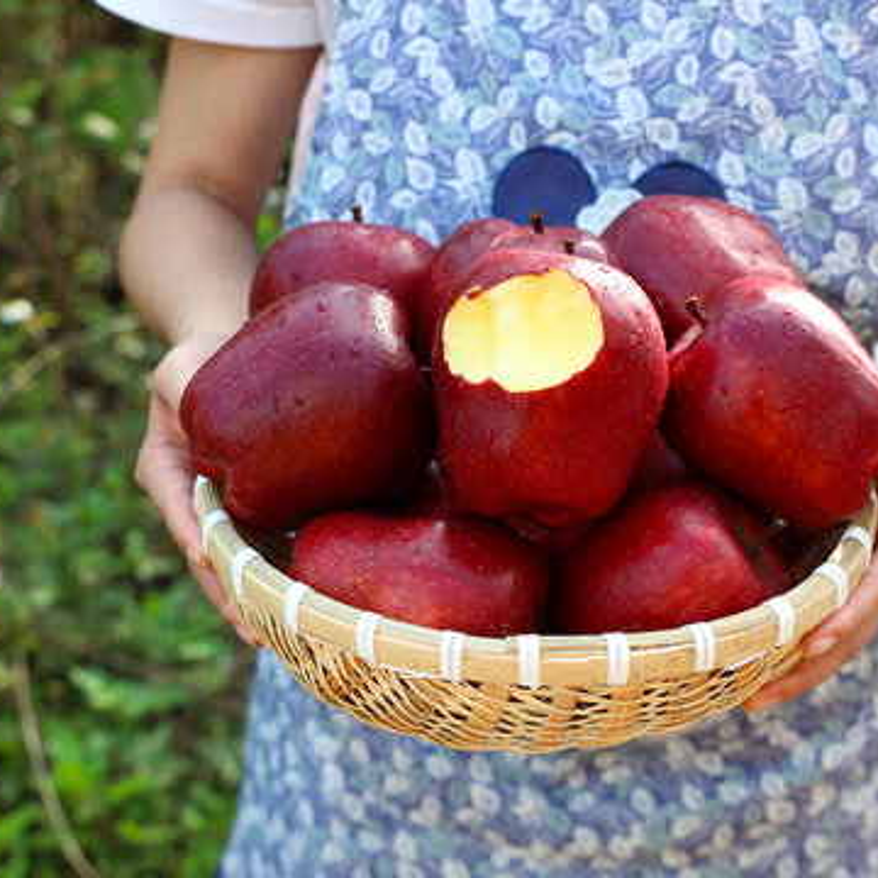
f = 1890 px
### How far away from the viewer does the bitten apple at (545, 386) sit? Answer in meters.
0.616 m.

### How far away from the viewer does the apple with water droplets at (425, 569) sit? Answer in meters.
0.625 m.

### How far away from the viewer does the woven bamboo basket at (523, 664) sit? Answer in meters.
0.570 m.

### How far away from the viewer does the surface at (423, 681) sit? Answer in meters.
0.585 m.

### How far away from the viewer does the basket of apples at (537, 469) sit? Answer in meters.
0.618 m.

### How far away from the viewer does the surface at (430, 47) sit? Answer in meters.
0.778 m.

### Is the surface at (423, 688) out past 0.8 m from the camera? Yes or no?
No.

